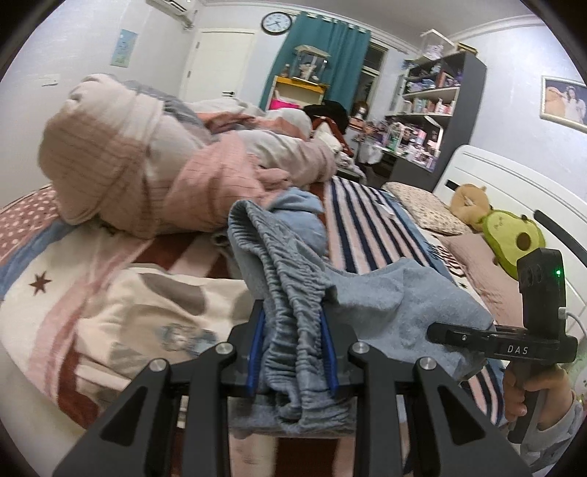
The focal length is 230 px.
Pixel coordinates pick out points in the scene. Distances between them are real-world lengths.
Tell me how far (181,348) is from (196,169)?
0.250 metres

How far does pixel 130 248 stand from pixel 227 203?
210 mm

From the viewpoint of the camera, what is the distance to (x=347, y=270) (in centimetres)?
48.6

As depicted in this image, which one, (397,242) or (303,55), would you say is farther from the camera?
(303,55)

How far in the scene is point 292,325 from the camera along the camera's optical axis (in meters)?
0.104

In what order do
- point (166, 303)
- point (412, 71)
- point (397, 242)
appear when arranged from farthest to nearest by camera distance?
point (412, 71)
point (397, 242)
point (166, 303)

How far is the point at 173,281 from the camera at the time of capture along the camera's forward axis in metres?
0.244

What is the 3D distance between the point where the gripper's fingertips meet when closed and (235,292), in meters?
0.170

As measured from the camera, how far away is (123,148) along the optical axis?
24.3 centimetres

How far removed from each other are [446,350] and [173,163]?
1.467ft

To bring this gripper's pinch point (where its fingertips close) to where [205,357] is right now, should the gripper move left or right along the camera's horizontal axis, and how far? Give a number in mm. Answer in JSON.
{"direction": "left", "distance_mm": 32}

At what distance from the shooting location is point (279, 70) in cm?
218.1

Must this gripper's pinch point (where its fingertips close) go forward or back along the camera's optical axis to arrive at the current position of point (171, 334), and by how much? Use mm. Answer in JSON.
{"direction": "forward", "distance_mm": 68}

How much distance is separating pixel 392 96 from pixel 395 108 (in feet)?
1.129

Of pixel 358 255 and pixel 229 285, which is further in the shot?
pixel 358 255

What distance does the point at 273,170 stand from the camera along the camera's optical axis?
0.430 meters

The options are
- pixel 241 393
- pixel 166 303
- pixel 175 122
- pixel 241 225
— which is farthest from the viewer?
pixel 175 122

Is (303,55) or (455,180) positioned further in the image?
(303,55)

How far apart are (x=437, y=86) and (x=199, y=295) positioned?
237.1 centimetres

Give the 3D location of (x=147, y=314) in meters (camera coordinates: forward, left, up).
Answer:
(0.200, 0.156, -0.074)

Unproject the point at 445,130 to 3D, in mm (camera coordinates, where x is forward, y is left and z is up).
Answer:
(1324, -1255, 947)

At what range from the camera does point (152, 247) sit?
13.82 inches

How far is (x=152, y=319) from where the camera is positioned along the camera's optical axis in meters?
0.200

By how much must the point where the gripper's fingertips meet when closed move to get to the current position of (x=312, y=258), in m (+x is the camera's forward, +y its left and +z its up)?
(0.028, -0.015, 0.026)

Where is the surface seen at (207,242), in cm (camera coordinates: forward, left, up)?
(40.8, 15.9, 0.7)

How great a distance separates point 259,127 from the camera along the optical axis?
26.32 inches

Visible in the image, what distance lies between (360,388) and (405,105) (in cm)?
280.6
